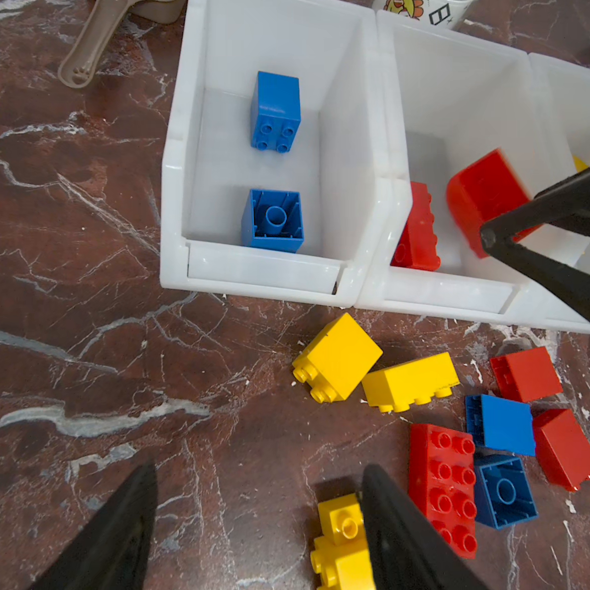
**Question:** From the camera's view, would pushing the long red brick seen at column 441, row 488 on its left side make it slide toward the yellow stacked brick seen at column 342, row 545?
**Answer:** no

**Question:** Suppose the robot picks up the long red brick seen at column 441, row 488, then the yellow stacked brick seen at column 342, row 545. Which way does its hand move between the picks, left or right?
**Answer:** left

